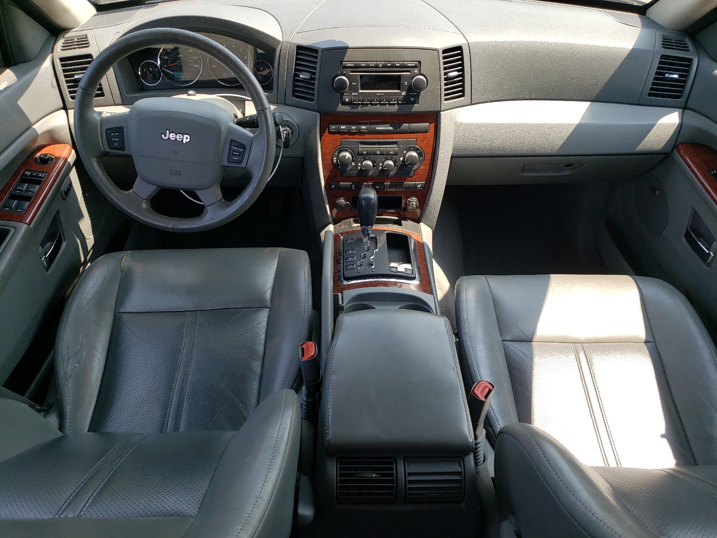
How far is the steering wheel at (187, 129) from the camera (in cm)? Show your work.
Opposite edges: (174, 28), (174, 231)
Actual size ~ 39.4 cm
Size in pixels = 231 - 28 = 203 px
Focal length ~ 540 px
Depth = focal length * actual size / size in pixels = 540 * 39.4 / 203 = 104.8 cm
